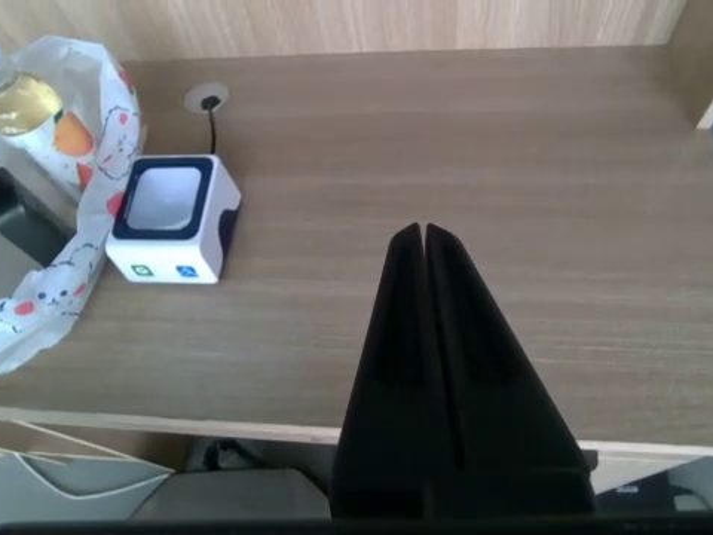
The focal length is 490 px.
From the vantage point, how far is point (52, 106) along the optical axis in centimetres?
44.6

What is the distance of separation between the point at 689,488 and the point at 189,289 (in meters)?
1.054

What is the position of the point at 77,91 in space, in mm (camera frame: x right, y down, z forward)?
(-267, -169, 479)

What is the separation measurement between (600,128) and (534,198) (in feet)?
0.416

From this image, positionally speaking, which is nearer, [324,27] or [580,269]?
[580,269]

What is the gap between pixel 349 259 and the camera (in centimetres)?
46.9

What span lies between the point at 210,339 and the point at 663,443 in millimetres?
378

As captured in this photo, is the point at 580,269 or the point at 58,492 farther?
the point at 58,492

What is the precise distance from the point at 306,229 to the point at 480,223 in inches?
6.79

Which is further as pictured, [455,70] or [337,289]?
[455,70]

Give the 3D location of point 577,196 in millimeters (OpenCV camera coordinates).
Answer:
(218, -70, 473)

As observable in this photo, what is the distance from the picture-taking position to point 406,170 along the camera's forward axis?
519mm

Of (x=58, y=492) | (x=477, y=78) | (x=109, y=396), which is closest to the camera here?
(x=109, y=396)

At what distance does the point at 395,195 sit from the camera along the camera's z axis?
0.503m

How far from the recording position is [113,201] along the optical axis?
45.8cm

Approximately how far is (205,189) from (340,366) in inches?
8.04

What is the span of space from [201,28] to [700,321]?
25.35 inches

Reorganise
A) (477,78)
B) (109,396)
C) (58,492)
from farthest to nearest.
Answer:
(58,492) > (477,78) > (109,396)

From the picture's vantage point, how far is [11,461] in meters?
1.174

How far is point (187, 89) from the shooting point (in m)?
0.640

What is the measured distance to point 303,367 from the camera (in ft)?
1.374

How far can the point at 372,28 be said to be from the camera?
60.3cm

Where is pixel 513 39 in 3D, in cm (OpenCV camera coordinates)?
(19.2, -28.0, 58.8)
